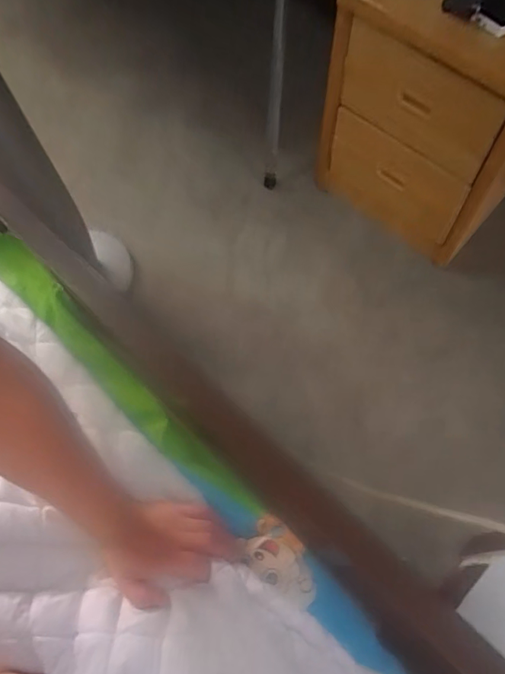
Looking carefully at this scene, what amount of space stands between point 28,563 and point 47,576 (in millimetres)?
23

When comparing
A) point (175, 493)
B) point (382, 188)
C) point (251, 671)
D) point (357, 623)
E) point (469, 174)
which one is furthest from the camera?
point (382, 188)

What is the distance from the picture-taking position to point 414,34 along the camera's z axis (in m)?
0.95

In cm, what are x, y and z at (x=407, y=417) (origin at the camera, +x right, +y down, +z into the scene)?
(42.5, 22.3, 120.6)

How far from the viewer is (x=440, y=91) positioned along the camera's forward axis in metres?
0.99

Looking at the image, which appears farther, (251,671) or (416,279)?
(416,279)

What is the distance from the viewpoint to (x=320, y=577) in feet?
1.51

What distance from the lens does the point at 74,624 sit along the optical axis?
1.441 ft

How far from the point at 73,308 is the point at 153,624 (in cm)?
41.1

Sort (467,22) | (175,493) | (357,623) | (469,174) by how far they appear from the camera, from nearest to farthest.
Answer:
(357,623), (175,493), (467,22), (469,174)

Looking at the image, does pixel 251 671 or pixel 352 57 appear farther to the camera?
pixel 352 57

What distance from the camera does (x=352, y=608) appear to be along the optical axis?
0.43 m

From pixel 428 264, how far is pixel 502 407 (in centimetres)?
43.6

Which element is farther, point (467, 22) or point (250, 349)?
point (250, 349)

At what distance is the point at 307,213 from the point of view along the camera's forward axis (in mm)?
1340

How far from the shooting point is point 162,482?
517 millimetres

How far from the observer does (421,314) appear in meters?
1.26

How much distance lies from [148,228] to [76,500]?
3.762ft

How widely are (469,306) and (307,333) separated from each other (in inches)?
17.20

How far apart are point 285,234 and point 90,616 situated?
1.06m

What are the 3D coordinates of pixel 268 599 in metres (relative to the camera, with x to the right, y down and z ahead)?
(0.016, 0.257, 0.414)

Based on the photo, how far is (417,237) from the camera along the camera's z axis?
4.148 ft

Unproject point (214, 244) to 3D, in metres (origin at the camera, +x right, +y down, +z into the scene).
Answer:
(-0.101, -0.248, 1.388)
